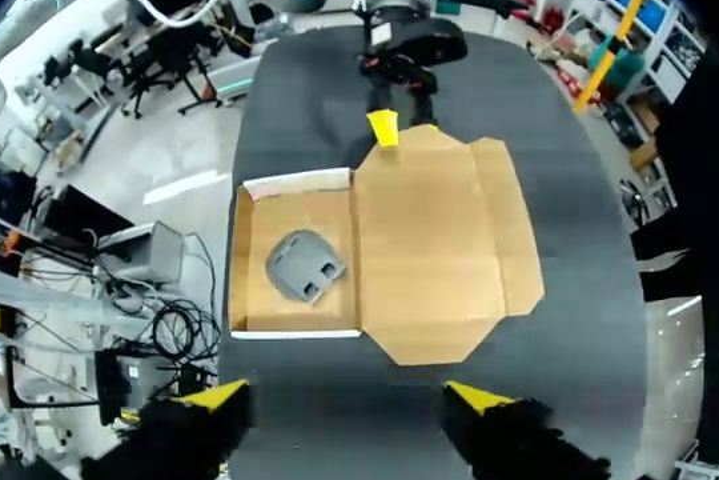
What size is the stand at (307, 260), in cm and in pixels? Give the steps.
True size ≈ 8.4 cm
Endpoints: (278, 291), (327, 241)
Size in pixels = √((327 − 278)² + (291 − 241)²) = 70 px
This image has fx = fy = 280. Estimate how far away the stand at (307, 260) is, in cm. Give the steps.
Depth = focal length × true size ÷ size in pixels = 280 × 8.4 ÷ 70 = 33.6 cm
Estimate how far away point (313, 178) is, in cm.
33.7
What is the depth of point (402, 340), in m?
0.261
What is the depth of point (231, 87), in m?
1.306
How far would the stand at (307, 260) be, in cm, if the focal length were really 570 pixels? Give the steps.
Depth = focal length × true size ÷ size in pixels = 570 × 8.4 ÷ 70 = 68.4 cm
